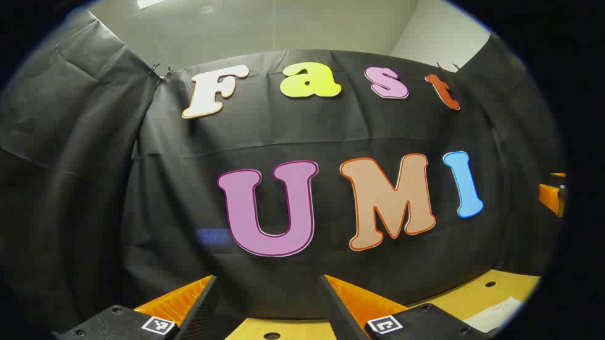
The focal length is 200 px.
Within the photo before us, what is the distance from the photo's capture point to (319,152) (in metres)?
0.55

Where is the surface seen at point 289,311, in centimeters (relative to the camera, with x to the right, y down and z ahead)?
(-2.0, 50.5, 47.2)

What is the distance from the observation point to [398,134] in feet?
1.95

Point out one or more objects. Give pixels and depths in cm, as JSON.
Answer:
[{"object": "wooden table", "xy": [303, 338], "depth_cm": 38.8}]

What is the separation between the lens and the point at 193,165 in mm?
538

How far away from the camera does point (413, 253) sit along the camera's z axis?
19.07 inches

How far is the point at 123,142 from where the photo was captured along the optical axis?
49.8 cm

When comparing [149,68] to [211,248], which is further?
[149,68]

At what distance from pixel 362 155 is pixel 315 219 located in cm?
24.4

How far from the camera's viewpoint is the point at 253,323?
463 millimetres

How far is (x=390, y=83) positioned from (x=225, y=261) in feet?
3.09

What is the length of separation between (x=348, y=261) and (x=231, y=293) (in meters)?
0.38

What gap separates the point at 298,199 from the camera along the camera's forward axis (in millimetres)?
511

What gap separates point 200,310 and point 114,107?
811mm

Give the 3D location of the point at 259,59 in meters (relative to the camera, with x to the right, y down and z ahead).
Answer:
(-0.152, -0.529, 0.692)

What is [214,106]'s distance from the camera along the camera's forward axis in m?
0.60

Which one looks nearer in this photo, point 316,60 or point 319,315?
point 319,315
